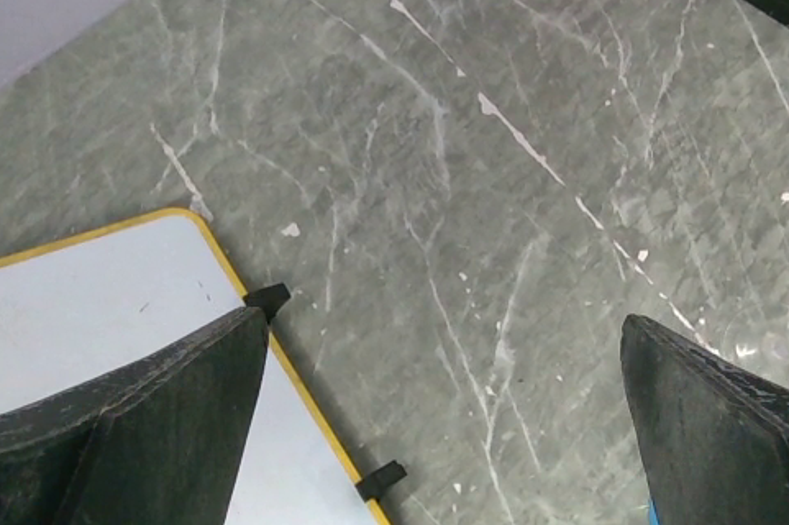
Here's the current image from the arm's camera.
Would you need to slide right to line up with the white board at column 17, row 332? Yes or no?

no

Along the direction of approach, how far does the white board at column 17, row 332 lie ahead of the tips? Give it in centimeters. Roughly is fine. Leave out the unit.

12

